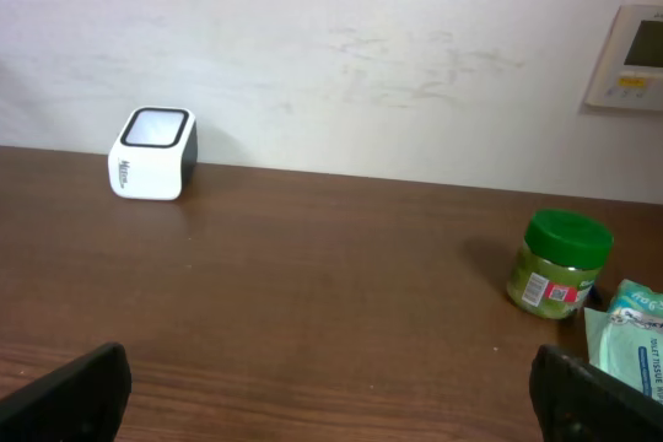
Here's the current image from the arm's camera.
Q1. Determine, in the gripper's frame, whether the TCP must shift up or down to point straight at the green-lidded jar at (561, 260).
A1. It's down.

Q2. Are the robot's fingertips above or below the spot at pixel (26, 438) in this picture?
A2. In the picture, the robot's fingertips are above the spot at pixel (26, 438).

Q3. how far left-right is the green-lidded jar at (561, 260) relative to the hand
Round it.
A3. From here, 20 cm to the right.

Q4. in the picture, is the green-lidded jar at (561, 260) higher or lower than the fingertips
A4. The green-lidded jar at (561, 260) is higher in the picture.

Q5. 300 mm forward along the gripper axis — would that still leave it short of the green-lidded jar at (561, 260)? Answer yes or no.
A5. No

